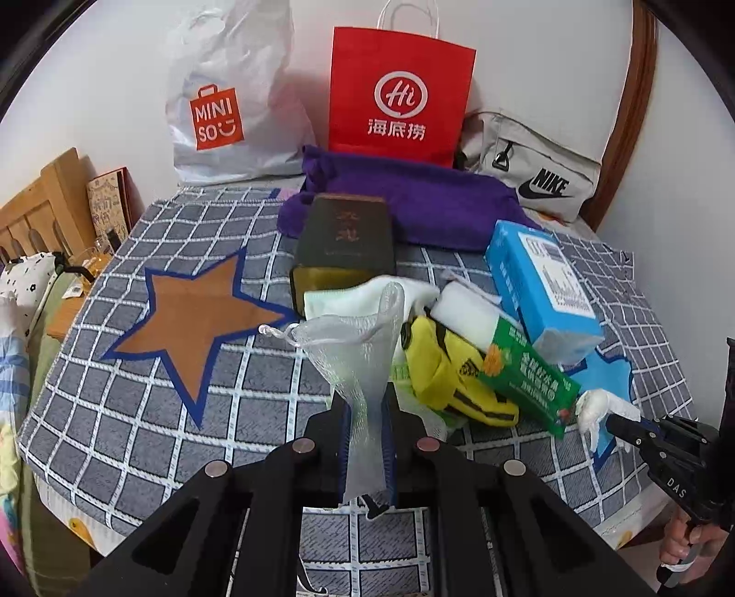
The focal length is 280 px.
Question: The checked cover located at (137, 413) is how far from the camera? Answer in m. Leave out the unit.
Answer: 0.162

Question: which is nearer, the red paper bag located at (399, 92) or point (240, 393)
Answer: point (240, 393)

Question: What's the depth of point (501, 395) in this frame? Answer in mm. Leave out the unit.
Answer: 179

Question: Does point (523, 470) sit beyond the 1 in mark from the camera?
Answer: Yes

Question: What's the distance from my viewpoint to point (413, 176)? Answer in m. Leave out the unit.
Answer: 0.439

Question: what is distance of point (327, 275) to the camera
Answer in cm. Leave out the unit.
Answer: 20.1

